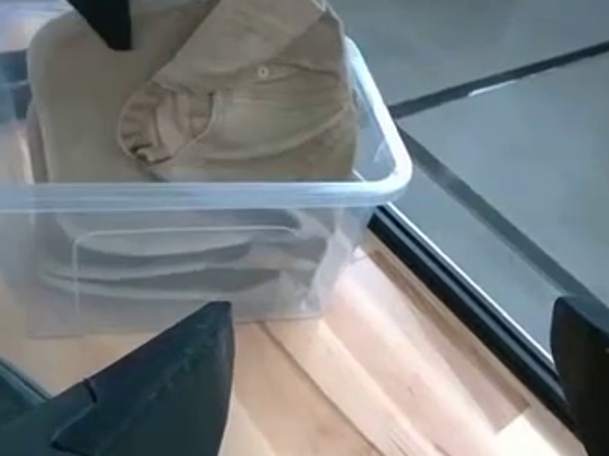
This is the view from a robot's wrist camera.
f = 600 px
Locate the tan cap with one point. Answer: column 246, row 76
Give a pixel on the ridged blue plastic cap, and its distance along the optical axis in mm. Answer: Ridged blue plastic cap not found
